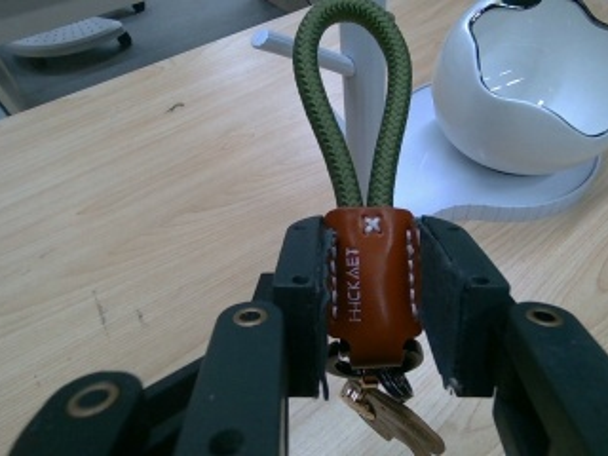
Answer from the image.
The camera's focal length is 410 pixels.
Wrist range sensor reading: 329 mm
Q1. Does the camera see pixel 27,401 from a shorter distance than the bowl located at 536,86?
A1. yes

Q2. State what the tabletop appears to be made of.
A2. Light wood

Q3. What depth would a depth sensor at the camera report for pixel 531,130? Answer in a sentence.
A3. From the lens, pixel 531,130 is about 23.5 cm away.

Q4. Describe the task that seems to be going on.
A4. Hanging a keychain on a stand, or taking it off

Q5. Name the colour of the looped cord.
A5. Olive green

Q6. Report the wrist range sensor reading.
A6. 329 mm

